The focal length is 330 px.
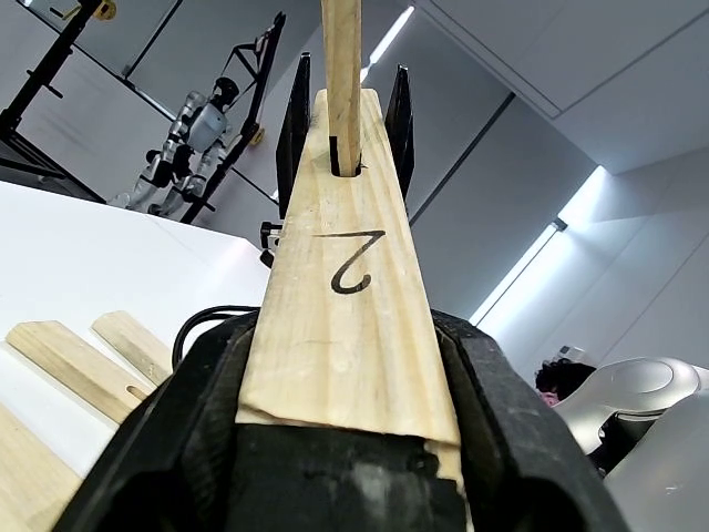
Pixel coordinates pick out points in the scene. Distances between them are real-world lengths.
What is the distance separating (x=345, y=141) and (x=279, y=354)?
0.250ft

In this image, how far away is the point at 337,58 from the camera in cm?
9.5

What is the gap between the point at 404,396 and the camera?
64 millimetres

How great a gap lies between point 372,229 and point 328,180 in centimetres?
3.1

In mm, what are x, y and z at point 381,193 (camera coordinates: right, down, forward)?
(9, -33, 112)

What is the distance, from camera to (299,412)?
0.061m

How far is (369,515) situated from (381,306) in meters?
0.041

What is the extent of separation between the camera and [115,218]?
65.7 cm

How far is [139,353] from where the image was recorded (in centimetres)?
37.8

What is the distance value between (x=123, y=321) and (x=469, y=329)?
44.8 cm

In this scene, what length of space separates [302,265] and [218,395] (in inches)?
1.59

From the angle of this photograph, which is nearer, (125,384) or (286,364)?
(286,364)

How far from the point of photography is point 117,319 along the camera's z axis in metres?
0.402

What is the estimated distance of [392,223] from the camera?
4.03 inches

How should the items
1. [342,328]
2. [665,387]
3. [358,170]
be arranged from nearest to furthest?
1. [342,328]
2. [358,170]
3. [665,387]

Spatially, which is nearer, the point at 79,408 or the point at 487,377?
the point at 487,377

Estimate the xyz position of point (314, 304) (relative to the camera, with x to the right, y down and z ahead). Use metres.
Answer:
(-0.010, 0.003, 0.080)

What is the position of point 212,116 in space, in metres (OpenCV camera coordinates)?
(-0.741, -0.905, 1.758)

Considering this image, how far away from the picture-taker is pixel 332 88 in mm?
102

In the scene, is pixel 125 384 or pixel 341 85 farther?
pixel 125 384

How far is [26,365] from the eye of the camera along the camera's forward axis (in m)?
0.270

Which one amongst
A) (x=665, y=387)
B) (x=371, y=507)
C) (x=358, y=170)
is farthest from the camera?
(x=665, y=387)
